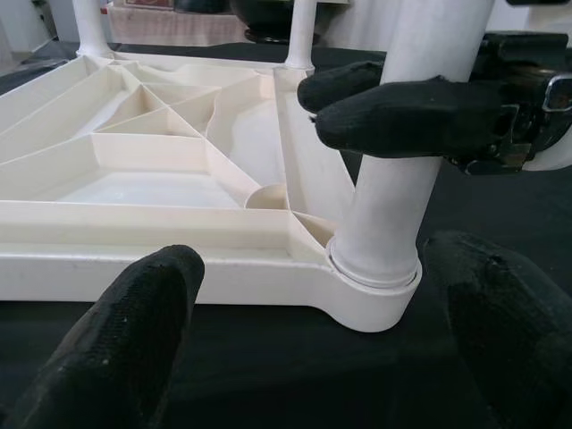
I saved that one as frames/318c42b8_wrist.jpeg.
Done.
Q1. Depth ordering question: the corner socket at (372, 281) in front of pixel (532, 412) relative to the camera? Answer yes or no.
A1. no

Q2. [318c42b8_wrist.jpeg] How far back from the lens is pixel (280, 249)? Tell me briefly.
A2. About 22.0 centimetres from the camera.

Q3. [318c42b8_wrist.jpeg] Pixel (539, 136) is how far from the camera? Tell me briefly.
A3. Approximately 14.1 centimetres.

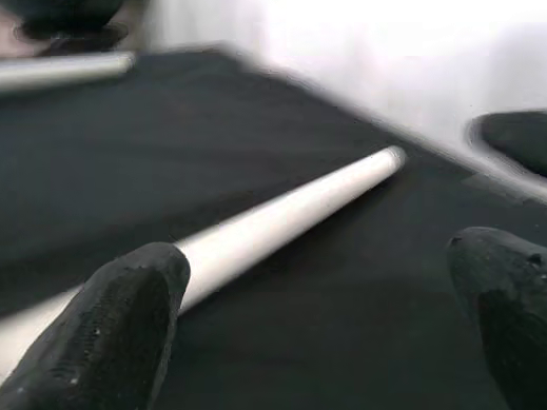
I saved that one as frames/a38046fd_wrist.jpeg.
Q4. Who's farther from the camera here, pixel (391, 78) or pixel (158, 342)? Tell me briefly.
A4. Pixel (391, 78) is the more distant one.

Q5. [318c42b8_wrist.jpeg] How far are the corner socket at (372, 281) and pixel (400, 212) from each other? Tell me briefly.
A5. They're about 4.2 centimetres apart.

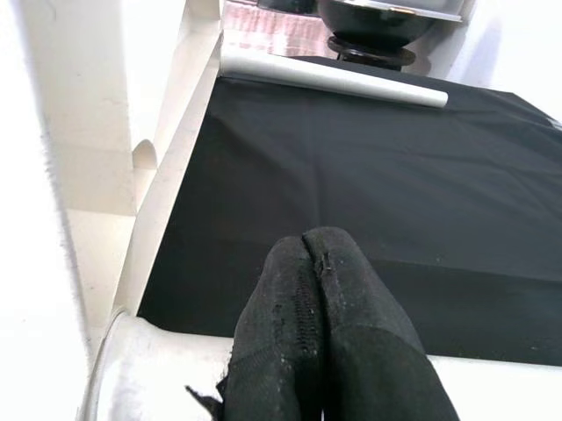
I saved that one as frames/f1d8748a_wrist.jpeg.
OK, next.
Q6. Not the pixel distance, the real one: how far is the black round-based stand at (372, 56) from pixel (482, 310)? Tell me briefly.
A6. Just about 94.3 centimetres.

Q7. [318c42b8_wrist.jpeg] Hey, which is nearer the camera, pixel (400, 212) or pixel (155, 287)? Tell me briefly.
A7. The closer one is pixel (155, 287).

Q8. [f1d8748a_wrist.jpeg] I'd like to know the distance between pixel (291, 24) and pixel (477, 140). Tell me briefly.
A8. That's roughly 94.4 centimetres.

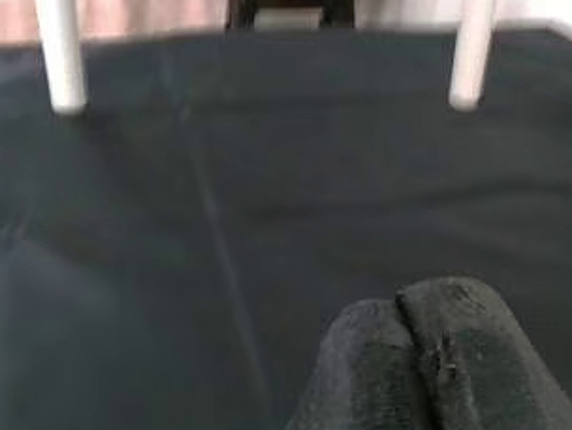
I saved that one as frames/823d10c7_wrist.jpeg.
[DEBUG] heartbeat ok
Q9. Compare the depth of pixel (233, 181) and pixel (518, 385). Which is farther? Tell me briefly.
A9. Probably pixel (233, 181).

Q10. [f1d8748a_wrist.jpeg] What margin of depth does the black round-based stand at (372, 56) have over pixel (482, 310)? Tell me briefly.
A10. About 77.6 centimetres further away.

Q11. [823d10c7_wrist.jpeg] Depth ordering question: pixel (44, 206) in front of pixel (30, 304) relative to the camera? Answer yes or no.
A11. no

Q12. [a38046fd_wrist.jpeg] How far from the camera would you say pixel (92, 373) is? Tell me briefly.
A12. Roughly 6.2 centimetres from the viewpoint.

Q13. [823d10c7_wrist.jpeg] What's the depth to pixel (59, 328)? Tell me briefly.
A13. About 38.7 centimetres.

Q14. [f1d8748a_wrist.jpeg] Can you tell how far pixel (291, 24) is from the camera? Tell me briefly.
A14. It's roughly 122.8 centimetres from the lens.

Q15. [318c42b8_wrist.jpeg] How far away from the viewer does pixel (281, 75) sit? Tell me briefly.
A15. Pixel (281, 75) sits about 53.6 centimetres away.

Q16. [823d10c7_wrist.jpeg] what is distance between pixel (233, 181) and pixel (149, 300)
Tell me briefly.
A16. I'd say 13.8 centimetres.

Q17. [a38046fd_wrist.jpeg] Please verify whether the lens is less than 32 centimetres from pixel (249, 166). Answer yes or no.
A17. no

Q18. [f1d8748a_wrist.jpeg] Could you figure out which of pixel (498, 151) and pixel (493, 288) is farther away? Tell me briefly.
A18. It's pixel (498, 151).

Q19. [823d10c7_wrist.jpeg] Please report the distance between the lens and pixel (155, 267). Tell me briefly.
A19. Estimated at 43.5 centimetres.

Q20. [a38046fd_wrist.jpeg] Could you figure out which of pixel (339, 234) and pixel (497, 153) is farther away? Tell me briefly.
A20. pixel (339, 234)

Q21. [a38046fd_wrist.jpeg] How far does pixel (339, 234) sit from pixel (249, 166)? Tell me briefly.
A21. Estimated: 14.1 centimetres.

